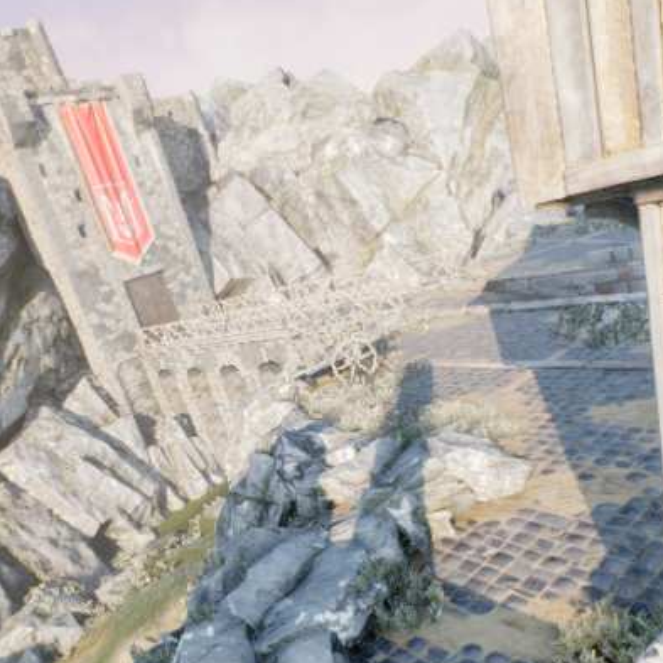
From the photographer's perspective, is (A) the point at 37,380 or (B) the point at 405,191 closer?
(A) the point at 37,380

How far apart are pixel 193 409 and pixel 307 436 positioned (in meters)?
21.3

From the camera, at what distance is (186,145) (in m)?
39.5

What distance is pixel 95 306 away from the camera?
29650mm

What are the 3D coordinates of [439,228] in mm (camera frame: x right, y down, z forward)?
(6792, -6396, 38118)

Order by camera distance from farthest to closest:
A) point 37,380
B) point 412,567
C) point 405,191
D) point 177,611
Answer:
point 405,191, point 37,380, point 177,611, point 412,567

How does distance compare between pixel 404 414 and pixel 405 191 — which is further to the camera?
pixel 405 191

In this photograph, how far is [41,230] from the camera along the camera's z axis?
28658 mm

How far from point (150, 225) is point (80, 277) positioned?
5.85 m

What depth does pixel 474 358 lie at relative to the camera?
44.4 ft

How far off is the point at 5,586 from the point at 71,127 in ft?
77.7

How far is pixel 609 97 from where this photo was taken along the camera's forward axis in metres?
2.77

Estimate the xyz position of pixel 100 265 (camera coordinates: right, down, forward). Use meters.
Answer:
(-13.24, -3.61, 30.21)

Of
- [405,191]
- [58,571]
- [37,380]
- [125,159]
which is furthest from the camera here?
[405,191]

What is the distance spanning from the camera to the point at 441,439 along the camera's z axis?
842cm

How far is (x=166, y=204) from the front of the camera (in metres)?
34.1

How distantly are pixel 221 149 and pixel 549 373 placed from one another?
35.1 meters

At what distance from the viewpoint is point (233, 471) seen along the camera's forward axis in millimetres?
12653

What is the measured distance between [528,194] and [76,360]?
1230 inches

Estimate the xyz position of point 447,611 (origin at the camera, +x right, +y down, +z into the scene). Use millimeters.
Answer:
(1245, 3043, 5628)

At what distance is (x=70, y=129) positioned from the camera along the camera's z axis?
29.6m

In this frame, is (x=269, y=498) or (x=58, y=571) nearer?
(x=269, y=498)

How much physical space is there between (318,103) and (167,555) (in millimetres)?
35282
